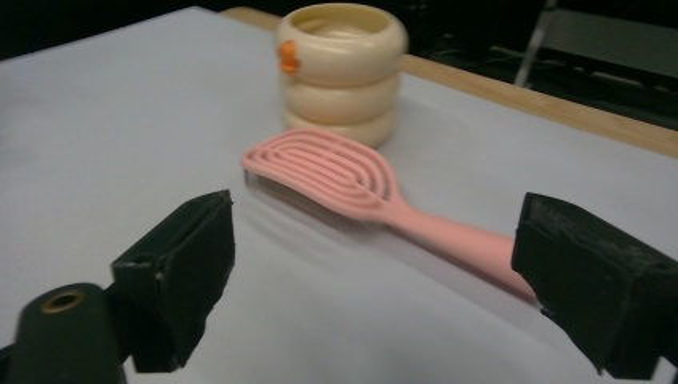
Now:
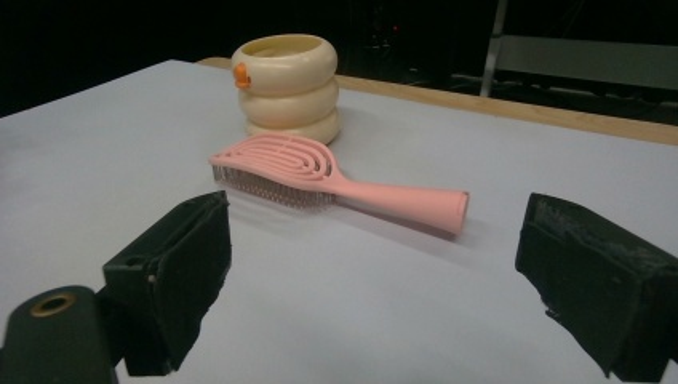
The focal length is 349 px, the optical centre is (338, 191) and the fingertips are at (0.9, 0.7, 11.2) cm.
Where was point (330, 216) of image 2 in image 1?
[383, 249]
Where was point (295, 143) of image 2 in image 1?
[345, 148]
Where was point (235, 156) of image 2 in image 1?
[272, 159]
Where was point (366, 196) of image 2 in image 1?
[435, 236]
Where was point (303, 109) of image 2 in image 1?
[356, 105]
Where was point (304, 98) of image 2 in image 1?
[359, 92]
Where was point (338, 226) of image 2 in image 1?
[391, 264]
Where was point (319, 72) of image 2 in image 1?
[381, 63]
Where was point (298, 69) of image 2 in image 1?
[357, 57]
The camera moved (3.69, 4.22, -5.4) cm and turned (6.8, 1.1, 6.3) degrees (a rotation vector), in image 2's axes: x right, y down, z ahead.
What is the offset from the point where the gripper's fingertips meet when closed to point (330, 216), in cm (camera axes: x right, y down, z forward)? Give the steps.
Match in image 1: (383, 249)
Lens distortion: small
Without the rotation = (383, 249) rotated by (-6.8, -1.1, -6.3) degrees = (386, 287)
Disparity in y = 287 − 216 = 71 px
Pixels from centre = 287 − 191 = 96 px
Depth = (focal length × move down − pixels from centre × move ahead) ÷ disparity = (349 × 4.22 − 96 × (-5.4)) ÷ 71 = (1472.78 − (-518.4)) ÷ 71 = 1991.18 ÷ 71 = 28.0 cm
Right of the camera = (x − centre x) × depth ÷ focal length = (330 − 338) × 28.0 ÷ 349 = -0.6 cm
Down from the camera = (y − centre y) × depth ÷ focal length = (216 − 191) × 28.0 ÷ 349 = 2.0 cm
Offset = (right, down, depth) − fingertips = (-0.6, 2.0, 28.0) − (0.9, 0.7, 11.2) = (-1.5, 1.3, 16.8) cm
Between the fingers? no
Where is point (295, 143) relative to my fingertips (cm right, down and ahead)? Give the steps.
Match in image 1: (345, 148)
Lens distortion: small
Without the rotation = (345, 148) rotated by (-6.8, -1.1, -6.3) degrees = (336, 189)
Disparity in y = 189 − 143 = 46 px
Pixels from centre = 189 − 191 = -2 px
Depth = (focal length × move down − pixels from centre × move ahead) ÷ disparity = (349 × 4.22 − (-2) × (-5.4)) ÷ 46 = (1472.78 − 10.8) ÷ 46 = 1461.98 ÷ 46 = 31.8 cm
Right of the camera = (x − centre x) × depth ÷ focal length = (295 − 338) × 31.8 ÷ 349 = -3.9 cm
Down from the camera = (y − centre y) × depth ÷ focal length = (143 − 191) × 31.8 ÷ 349 = -4.4 cm
Offset = (right, down, depth) − fingertips = (-3.9, -4.4, 31.8) − (0.9, 0.7, 11.2) = (-4.8, -5.1, 20.6) cm
Between the fingers? no
